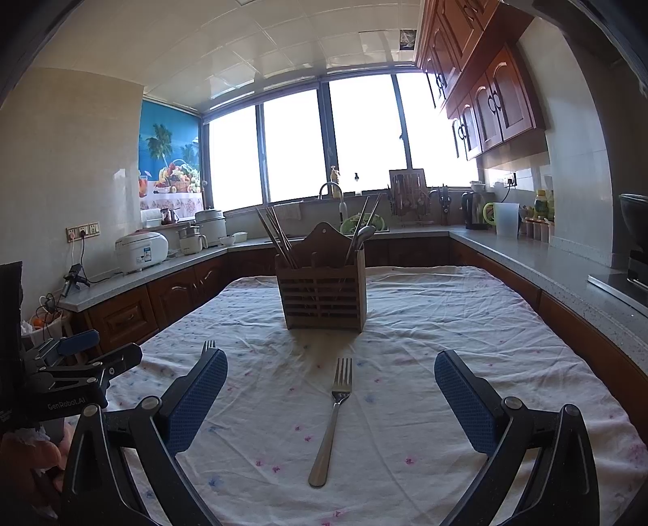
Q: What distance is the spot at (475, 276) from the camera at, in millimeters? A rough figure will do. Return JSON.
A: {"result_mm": 583}
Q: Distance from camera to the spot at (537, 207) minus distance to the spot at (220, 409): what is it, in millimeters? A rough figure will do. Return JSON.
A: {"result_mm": 642}
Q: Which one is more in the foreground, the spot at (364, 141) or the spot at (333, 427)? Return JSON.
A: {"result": "spot at (333, 427)"}
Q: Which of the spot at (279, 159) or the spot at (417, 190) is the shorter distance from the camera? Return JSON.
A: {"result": "spot at (417, 190)"}
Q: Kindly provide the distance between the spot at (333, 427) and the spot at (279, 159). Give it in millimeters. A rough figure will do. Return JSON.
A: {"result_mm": 2329}
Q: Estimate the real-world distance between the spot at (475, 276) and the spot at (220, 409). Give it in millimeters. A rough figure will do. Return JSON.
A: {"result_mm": 637}
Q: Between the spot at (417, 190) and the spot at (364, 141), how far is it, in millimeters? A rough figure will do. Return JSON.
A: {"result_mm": 718}
